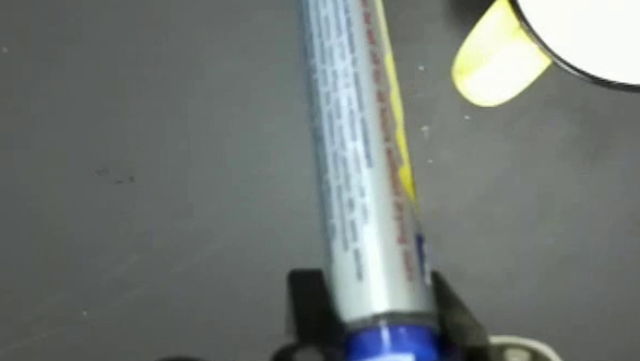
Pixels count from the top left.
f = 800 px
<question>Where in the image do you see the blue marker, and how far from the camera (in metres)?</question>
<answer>x=360, y=125, 0.16m</answer>
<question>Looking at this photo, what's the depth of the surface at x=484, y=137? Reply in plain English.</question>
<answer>From the viewpoint of this photo, the surface at x=484, y=137 is 0.36m away.</answer>
